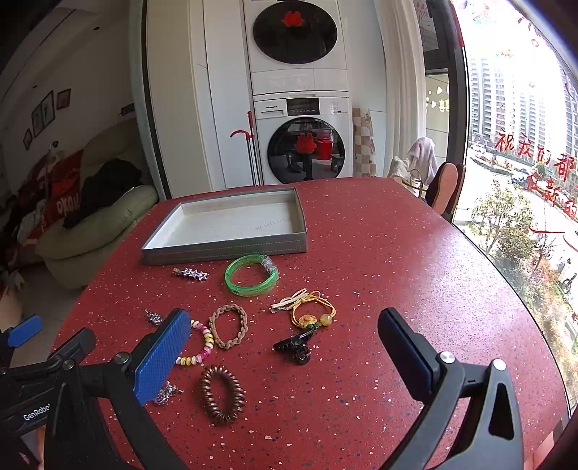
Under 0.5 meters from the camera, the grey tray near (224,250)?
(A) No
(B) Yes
B
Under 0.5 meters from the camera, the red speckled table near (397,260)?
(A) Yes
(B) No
A
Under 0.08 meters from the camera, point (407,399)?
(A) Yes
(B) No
B
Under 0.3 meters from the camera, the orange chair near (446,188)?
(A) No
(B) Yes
A
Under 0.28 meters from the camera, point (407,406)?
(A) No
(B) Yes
B
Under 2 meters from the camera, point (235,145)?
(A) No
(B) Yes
B
